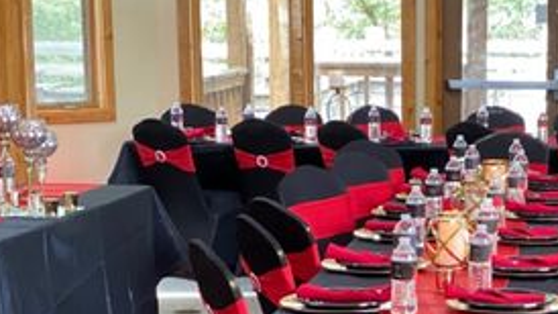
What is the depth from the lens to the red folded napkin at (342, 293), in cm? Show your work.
Edge pixels: (295, 293), (390, 294)
Physical span across the line of sight ≈ 23.1 cm
Span in pixels = √((390 − 295)² + (294 − 293)²) = 95 px
Focal length ≈ 1390 px
Depth = focal length × physical span / span in pixels = 1390 × 23.1 / 95 = 338.0 cm
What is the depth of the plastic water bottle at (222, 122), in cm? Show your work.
Edge pixels: (222, 106), (222, 143)
Physical span across the line of sight ≈ 21.7 cm
Span in pixels = 143 − 106 = 37 px
Depth = focal length × physical span / span in pixels = 1390 × 21.7 / 37 = 815.2 cm
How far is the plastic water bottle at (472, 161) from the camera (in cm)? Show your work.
Edge pixels: (472, 144), (471, 174)
Physical span across the line of sight ≈ 12.8 cm
Span in pixels = √((472 − 471)² + (174 − 144)²) = 30 px
Depth = focal length × physical span / span in pixels = 1390 × 12.8 / 30 = 593.1 cm
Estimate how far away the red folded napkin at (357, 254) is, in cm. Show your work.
Edge pixels: (324, 251), (390, 263)
Physical span across the line of sight ≈ 19.2 cm
Span in pixels = √((390 − 324)² + (263 − 251)²) = 67 px
Depth = focal length × physical span / span in pixels = 1390 × 19.2 / 67 = 398.3 cm
